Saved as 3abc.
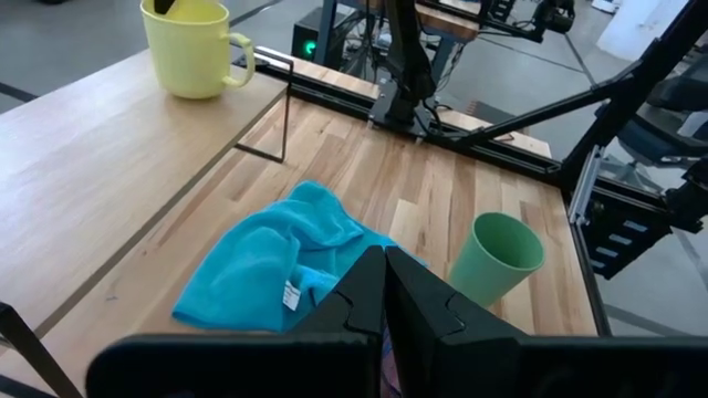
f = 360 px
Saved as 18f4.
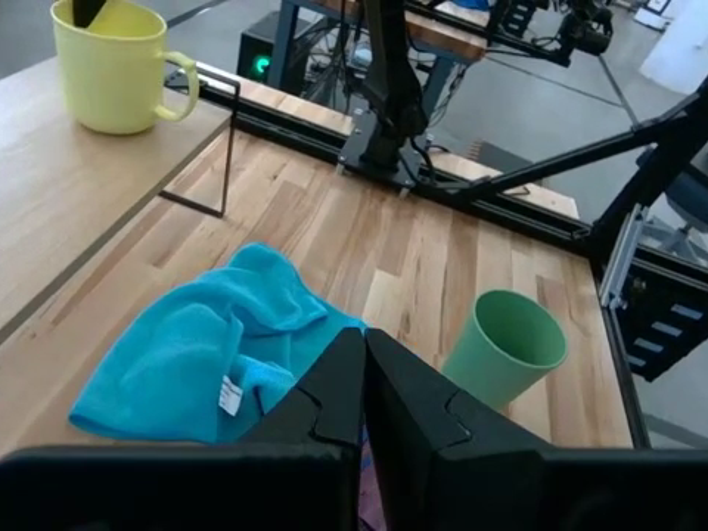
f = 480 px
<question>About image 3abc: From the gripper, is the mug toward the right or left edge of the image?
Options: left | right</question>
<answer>right</answer>
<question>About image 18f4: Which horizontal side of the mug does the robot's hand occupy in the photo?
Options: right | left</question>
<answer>right</answer>
